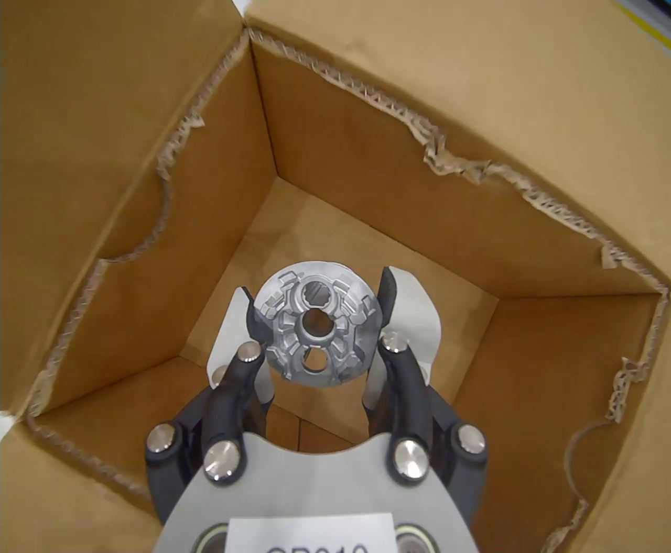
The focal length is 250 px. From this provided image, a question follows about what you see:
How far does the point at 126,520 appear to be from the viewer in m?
0.105

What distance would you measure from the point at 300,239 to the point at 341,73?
17.0 centimetres

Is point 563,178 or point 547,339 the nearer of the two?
point 563,178

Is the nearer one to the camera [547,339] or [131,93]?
[131,93]

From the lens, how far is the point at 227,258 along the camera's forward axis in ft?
0.873

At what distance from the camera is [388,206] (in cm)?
22.5

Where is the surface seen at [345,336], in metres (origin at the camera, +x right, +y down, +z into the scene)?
(0.008, 0.028, 0.111)

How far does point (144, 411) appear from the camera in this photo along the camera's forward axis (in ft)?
0.541

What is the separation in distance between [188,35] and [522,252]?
244mm

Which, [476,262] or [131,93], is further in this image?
[476,262]

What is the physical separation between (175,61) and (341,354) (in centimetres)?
16.1

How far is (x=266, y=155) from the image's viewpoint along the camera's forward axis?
235mm

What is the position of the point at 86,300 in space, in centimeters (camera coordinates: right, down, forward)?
(-12.2, 1.4, 12.4)

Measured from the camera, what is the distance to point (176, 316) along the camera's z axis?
21.9 centimetres

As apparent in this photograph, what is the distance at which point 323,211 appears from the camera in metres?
0.286

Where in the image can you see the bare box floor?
[294, 231]

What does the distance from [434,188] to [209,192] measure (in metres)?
0.158

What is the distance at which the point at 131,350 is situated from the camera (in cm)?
17.8
